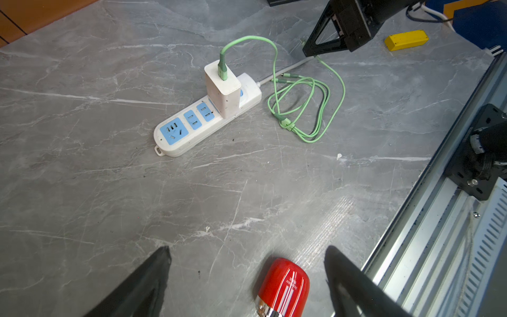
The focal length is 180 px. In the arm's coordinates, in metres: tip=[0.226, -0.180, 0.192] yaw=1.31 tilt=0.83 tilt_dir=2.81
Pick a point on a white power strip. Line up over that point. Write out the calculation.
White power strip: pixel (194, 123)
Spot straight below the gripper: (240, 237)
Error right in the picture ~ -0.075 m
Error up in the picture ~ 0.157 m
Picture right, in the arm's axes = (cos(yaw), sin(yaw)) = (cos(1.31), sin(1.31)) = (0.258, 0.966)
Picture up, in the arm's axes = (-sin(yaw), cos(yaw)) = (-0.966, 0.258)
Move = error right * picture right + error up * picture up = -0.075 * (0.258, 0.966) + 0.157 * (-0.966, 0.258) = (-0.171, -0.032) m
Goal = tip + move = (0.226, -0.180) + (-0.171, -0.032) = (0.055, -0.212) m
Distance to move = sqrt((-0.171)**2 + (-0.032)**2) = 0.174 m
Already lined up (within 0.02 m)? 0.174 >= 0.02, so no
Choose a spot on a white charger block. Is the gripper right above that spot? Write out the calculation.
White charger block: pixel (224, 93)
Spot straight below the gripper: (240, 237)
Error right in the picture ~ -0.025 m
Error up in the picture ~ 0.170 m
Picture right, in the arm's axes = (cos(yaw), sin(yaw)) = (cos(1.31), sin(1.31)) = (0.258, 0.966)
Picture up, in the arm's axes = (-sin(yaw), cos(yaw)) = (-0.966, 0.258)
Move = error right * picture right + error up * picture up = -0.025 * (0.258, 0.966) + 0.170 * (-0.966, 0.258) = (-0.171, 0.020) m
Goal = tip + move = (0.226, -0.180) + (-0.171, 0.020) = (0.055, -0.160) m
Distance to move = sqrt((-0.171)**2 + 0.020**2) = 0.172 m
Lined up (within 0.02 m)? 0.172 >= 0.02, so no
